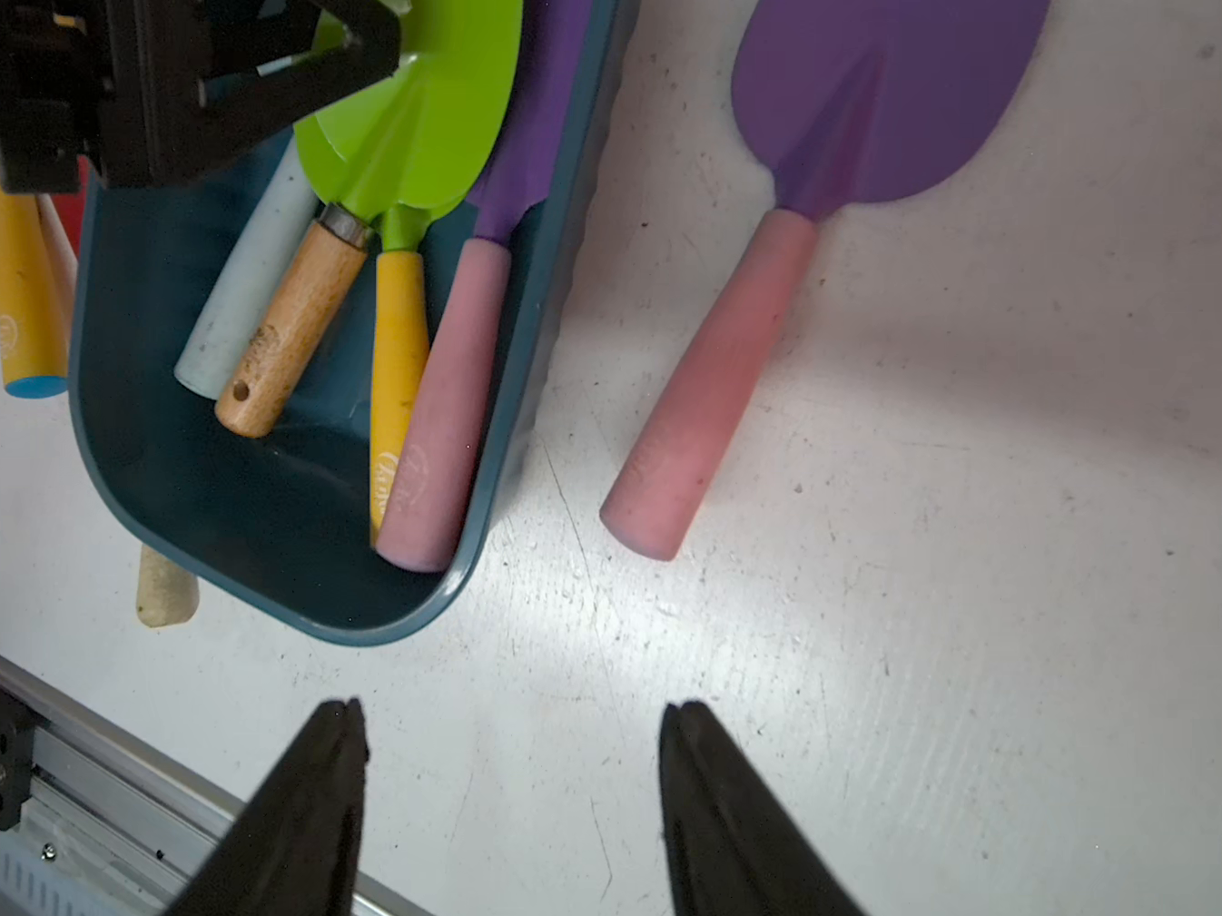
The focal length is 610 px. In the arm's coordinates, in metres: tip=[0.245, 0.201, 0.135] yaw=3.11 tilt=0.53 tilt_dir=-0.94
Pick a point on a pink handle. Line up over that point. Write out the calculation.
Pink handle: at (653, 503)
Where the gripper would land: (633, 560)
Gap right in the picture ≈ 0.005 m
Gap up in the picture ≈ 0.017 m
Picture right, in the arm's axes = (cos(yaw), sin(yaw)) = (cos(3.11), sin(3.11)) = (-1.000, 0.032)
Picture up, in the arm's axes = (-sin(yaw), cos(yaw)) = (-0.032, -1.000)
Move = gap right × picture right + gap up × picture up = 0.005 × (-1.000, 0.032) + 0.017 × (-0.032, -1.000) = (-0.006, -0.017) m
Target = tip + move = (0.245, 0.201) + (-0.006, -0.017) = (0.239, 0.184) m
Length of the move = √((-0.006)² + (-0.017)²) = 0.018 m
Lined up to begin with (within 0.02 m)? 0.018 < 0.02, so yes
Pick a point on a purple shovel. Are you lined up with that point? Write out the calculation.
Purple shovel: at (889, 45)
Where the gripper would land: (633, 560)
Gap right in the picture ≈ 0.067 m
Gap up in the picture ≈ 0.141 m
Picture right, in the arm's axes = (cos(yaw), sin(yaw)) = (cos(3.11), sin(3.11)) = (-1.000, 0.032)
Picture up, in the arm's axes = (-sin(yaw), cos(yaw)) = (-0.032, -1.000)
Move = gap right × picture right + gap up × picture up = 0.067 × (-1.000, 0.032) + 0.141 × (-0.032, -1.000) = (-0.072, -0.139) m
Target = tip + move = (0.245, 0.201) + (-0.072, -0.139) = (0.173, 0.062) m
Length of the move = √((-0.072)² + (-0.139)²) = 0.157 m
Lined up (within 0.02 m)? 0.157 ≥ 0.02, so no
